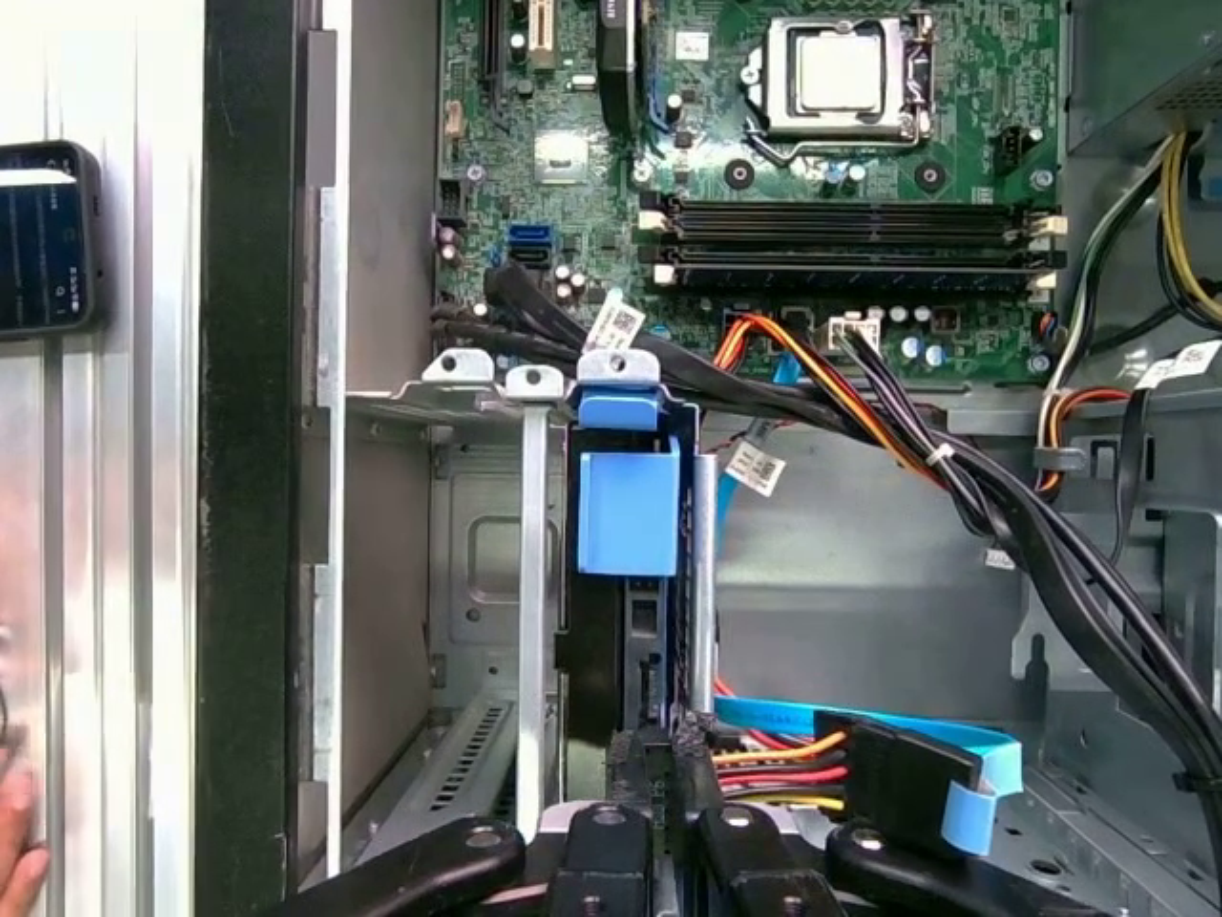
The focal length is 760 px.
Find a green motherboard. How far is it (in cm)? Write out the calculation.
Position in the image: (531, 153)
Opposite edges: (463, 191), (1056, 191)
Size in pixels = 1056 - 463 = 593 px
Actual size: about 23.6 cm
Distance from the camera = focal length * actual size / size in pixels = 760 * 23.6 / 593 = 30.2 cm
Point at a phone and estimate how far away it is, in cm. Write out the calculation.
Position in the image: (48, 180)
Opposite edges: (51, 142), (51, 333)
Size in pixels = 333 - 142 = 191 px
Actual size: about 8.0 cm
Distance from the camera = focal length * actual size / size in pixels = 760 * 8.0 / 191 = 31.8 cm
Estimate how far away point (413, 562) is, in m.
0.290
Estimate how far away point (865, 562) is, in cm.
31.8
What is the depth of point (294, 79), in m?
0.146
